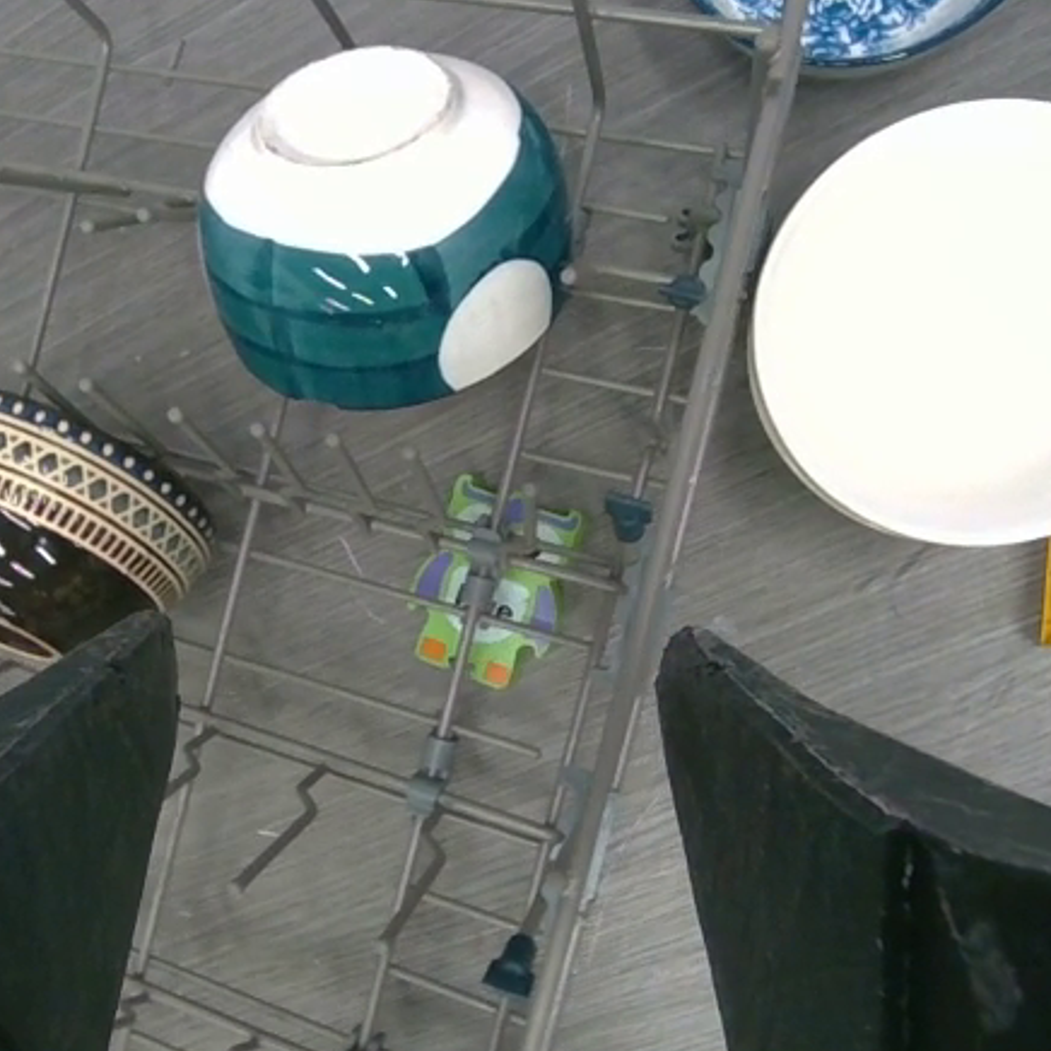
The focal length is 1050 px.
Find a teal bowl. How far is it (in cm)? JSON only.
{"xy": [384, 225], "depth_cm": 26.8}
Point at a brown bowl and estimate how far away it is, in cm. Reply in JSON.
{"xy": [47, 521], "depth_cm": 31.1}
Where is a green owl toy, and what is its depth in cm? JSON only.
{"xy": [507, 603], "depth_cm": 37.5}
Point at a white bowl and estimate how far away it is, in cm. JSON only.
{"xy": [989, 314], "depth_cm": 27.3}
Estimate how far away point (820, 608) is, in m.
0.364
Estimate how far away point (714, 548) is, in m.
0.375
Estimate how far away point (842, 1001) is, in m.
0.085
